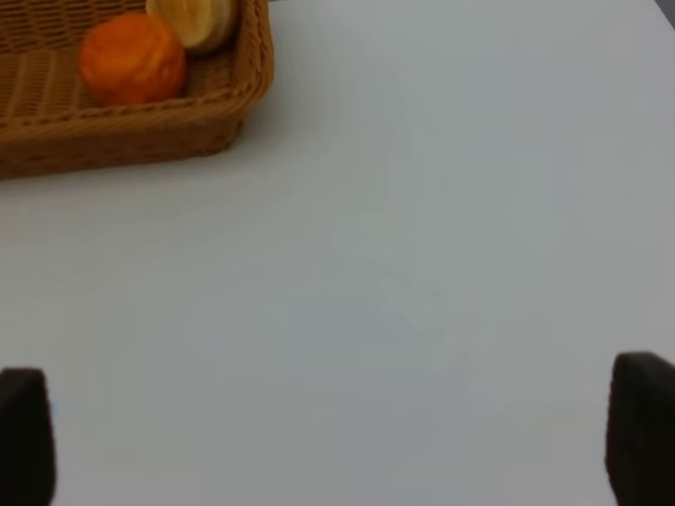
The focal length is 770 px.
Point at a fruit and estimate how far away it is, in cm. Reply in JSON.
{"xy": [131, 59], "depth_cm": 52.7}
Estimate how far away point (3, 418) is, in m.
0.103
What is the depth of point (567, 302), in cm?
43.9
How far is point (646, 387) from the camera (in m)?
0.105
